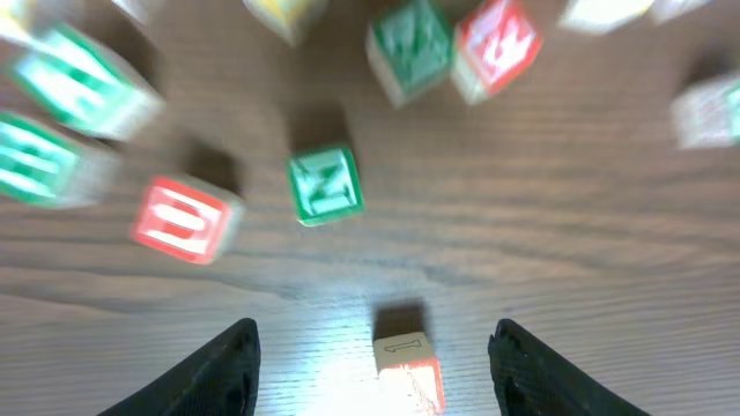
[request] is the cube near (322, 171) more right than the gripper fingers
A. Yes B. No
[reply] B.
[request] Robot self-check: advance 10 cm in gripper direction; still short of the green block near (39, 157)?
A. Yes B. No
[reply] B.
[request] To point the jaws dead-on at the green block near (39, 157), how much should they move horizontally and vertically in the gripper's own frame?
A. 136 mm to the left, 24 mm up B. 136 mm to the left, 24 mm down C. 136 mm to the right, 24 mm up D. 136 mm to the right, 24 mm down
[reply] A.
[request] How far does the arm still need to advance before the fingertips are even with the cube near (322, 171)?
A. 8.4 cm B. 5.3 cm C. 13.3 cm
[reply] A.
